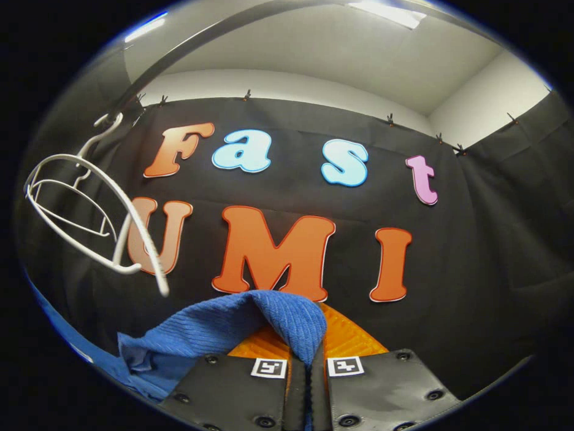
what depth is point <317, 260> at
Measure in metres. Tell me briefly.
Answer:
Relative to the camera, point <317, 260> sits at a depth of 0.569 m.
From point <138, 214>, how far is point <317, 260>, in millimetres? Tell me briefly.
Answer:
The vector from point <138, 214> to point <317, 260> has a length of 722 mm.
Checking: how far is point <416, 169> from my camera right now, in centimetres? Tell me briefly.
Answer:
The distance from the camera to point <416, 169> is 74.4 cm.
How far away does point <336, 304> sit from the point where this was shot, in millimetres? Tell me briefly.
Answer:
Looking through the camera, point <336, 304> is about 528 mm away.
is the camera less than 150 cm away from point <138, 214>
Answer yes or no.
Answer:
yes
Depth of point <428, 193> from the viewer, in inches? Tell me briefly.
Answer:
From the lens, point <428, 193> is about 27.5 in away.
